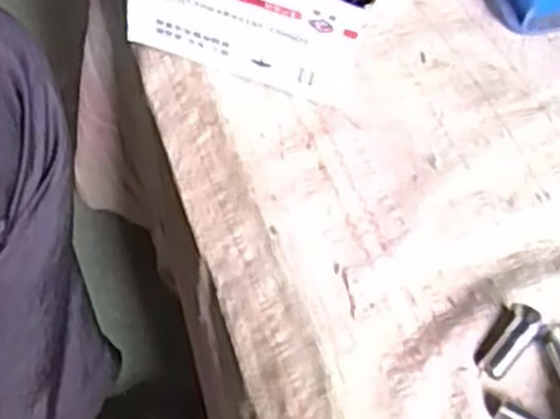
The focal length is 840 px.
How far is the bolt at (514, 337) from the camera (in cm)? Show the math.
Edge pixels: (529, 307), (489, 380)
Real span ≈ 3.7 cm
Span in pixels = √((529 - 489)² + (380 - 307)²) = 83 px
Depth = focal length · real span / span in pixels = 840 · 3.7 / 83 = 37.4 cm
